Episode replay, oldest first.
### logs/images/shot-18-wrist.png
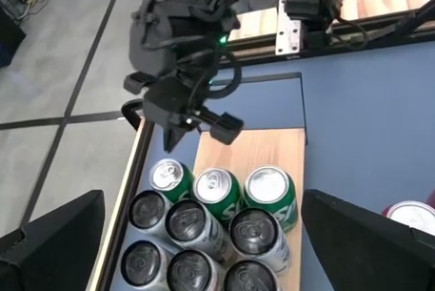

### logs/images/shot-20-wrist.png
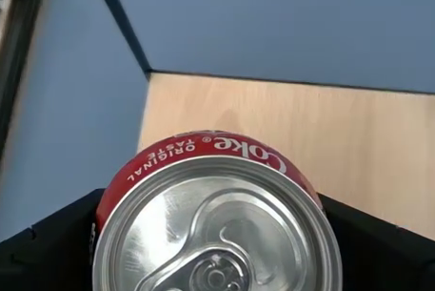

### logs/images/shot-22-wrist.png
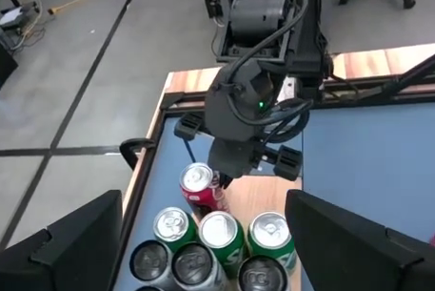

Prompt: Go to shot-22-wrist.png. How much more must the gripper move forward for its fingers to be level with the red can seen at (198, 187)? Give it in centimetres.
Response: 34.3 cm.

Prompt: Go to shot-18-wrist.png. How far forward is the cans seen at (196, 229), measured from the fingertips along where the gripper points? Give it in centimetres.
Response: 22.1 cm.

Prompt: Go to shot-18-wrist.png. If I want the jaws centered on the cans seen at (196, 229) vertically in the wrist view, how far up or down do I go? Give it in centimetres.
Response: 16.2 cm down.

